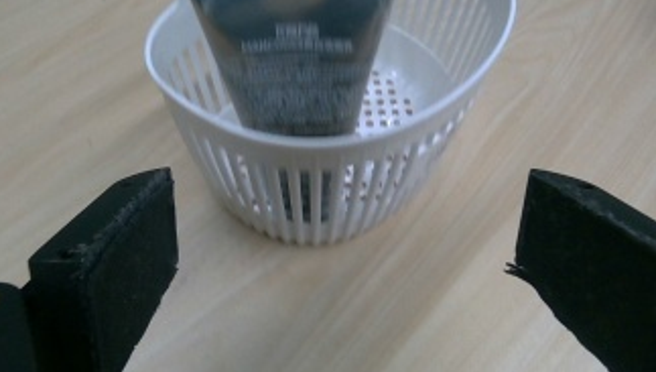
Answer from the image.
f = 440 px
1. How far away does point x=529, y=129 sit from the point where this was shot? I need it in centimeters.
27.5
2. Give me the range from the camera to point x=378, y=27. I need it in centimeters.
13.6
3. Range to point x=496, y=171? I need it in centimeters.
25.9
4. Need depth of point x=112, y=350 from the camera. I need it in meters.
0.071
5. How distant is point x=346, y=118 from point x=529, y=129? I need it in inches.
6.4
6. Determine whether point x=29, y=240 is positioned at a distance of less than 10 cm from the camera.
No
